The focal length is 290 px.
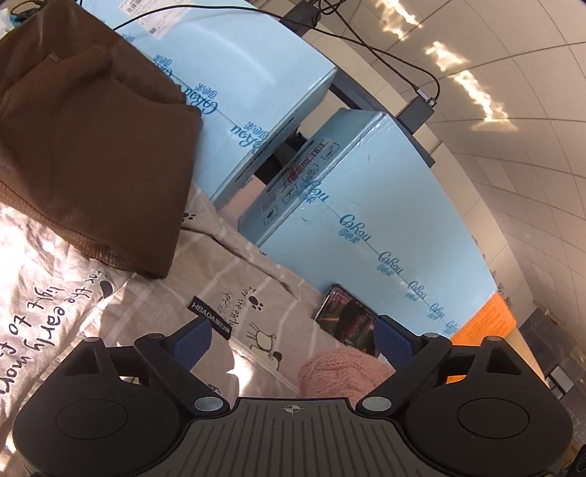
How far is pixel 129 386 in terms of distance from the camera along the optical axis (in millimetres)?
59

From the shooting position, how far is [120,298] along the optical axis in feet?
0.546

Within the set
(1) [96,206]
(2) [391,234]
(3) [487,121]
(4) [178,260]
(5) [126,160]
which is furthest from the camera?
(3) [487,121]

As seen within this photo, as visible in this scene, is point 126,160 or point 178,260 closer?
point 126,160

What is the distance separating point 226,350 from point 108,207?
0.467ft

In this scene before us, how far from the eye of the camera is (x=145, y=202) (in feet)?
0.635

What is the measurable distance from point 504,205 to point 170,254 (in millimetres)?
4586

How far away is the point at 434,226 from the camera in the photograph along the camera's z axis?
0.395 m

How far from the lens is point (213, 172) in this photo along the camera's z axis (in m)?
0.339

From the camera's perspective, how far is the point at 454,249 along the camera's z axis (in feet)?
1.385

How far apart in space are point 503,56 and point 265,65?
2.313 m

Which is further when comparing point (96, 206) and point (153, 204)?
point (153, 204)

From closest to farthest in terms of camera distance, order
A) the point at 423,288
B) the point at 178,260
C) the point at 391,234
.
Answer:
the point at 178,260, the point at 391,234, the point at 423,288

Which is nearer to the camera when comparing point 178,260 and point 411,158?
point 178,260

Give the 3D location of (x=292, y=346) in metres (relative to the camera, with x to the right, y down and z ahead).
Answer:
(0.000, 0.117, 0.296)

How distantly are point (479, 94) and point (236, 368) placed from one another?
3.060 metres

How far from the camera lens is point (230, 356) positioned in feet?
0.698

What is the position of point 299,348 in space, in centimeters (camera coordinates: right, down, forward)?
(0.7, 12.1, 30.2)

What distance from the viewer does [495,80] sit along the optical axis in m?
1.734

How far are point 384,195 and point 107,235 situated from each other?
1.045 ft

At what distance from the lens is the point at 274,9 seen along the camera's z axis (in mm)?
3160

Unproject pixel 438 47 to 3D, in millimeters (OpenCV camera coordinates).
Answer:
(1366, -1827, 2020)

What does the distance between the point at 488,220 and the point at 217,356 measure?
5145mm
